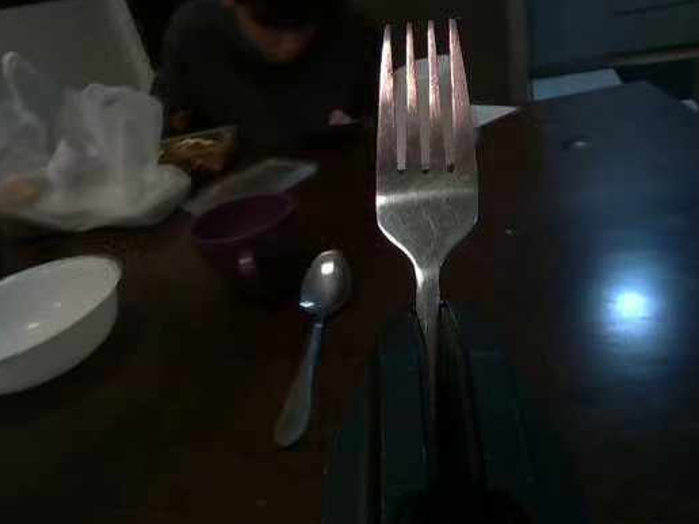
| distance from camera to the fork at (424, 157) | 0.125 meters. |
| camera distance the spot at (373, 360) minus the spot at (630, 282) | -0.295 meters. |
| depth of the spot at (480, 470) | 0.067 meters. |
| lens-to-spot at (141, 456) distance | 0.336 meters. |
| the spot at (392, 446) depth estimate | 0.069 meters. |
